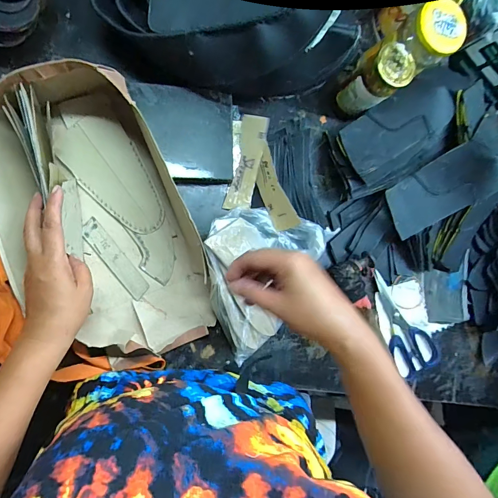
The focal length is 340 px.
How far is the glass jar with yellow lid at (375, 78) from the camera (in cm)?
48.7
